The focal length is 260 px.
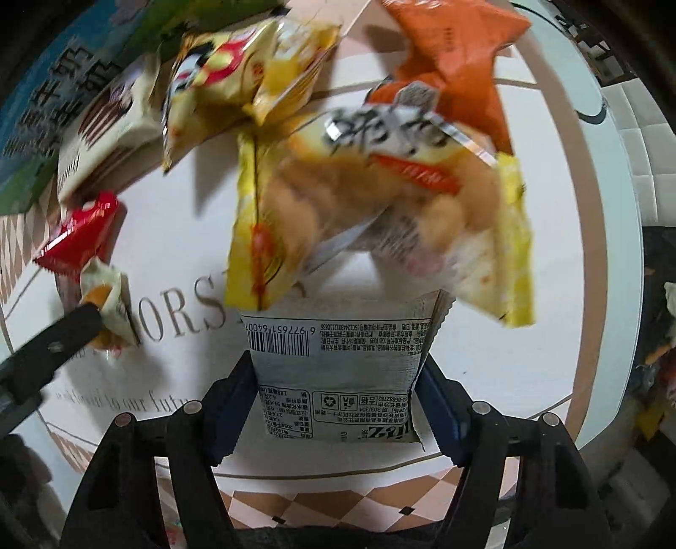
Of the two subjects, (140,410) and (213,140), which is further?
(140,410)

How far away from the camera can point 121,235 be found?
12.2 cm

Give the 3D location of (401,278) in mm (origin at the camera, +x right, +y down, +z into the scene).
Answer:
(29, -4, 115)

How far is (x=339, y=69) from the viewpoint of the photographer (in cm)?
9.8

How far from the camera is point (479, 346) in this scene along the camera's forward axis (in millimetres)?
120

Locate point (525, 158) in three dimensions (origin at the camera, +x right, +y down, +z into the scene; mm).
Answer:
(101, -68, 99)

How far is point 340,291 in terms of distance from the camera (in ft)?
0.391

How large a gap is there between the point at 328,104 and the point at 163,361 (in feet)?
0.581

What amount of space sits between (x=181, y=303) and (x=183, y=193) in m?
0.061

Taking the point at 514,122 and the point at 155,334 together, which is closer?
the point at 514,122

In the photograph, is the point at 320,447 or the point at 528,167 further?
the point at 320,447

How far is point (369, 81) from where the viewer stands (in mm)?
99

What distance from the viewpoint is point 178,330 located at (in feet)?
0.430

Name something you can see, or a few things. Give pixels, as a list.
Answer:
- blurred yellow snack bag (380,211)
- barcode (279,343)
- orange bag (456,63)

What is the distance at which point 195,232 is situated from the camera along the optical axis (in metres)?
0.119

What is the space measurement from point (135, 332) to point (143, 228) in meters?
0.070

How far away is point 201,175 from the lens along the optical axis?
0.371 ft

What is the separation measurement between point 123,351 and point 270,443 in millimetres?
126
